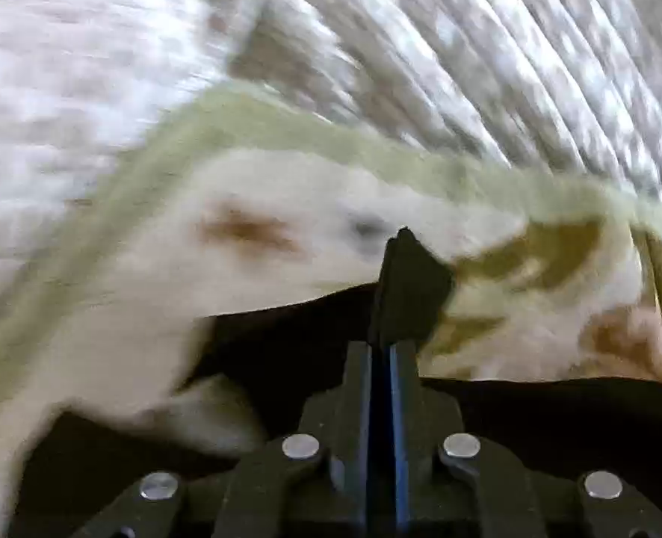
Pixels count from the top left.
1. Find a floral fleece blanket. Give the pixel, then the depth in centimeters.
(310, 199), 31.6 cm
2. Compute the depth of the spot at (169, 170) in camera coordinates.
30.0 cm.
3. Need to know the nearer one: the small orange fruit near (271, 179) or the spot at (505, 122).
No small orange fruit visible.
